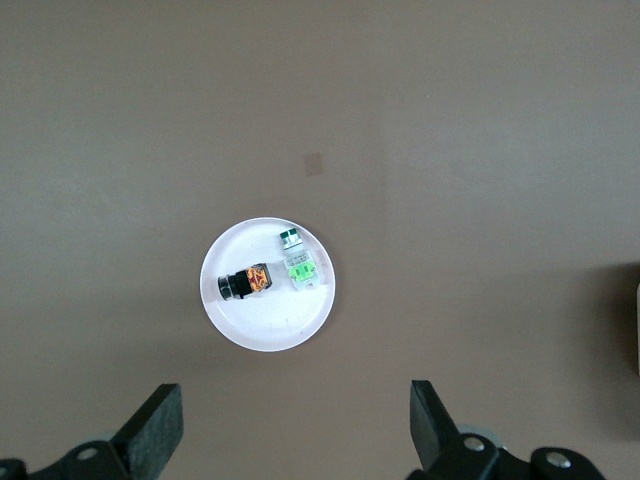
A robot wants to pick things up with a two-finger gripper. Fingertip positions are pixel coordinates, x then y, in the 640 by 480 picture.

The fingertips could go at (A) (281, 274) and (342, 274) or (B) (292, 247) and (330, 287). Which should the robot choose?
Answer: A

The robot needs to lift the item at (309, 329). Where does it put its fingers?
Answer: [[285, 281], [309, 221]]

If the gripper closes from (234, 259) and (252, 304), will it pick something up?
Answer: Yes

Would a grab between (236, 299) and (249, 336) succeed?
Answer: No

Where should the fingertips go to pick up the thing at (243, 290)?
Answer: [[239, 262], [253, 299]]

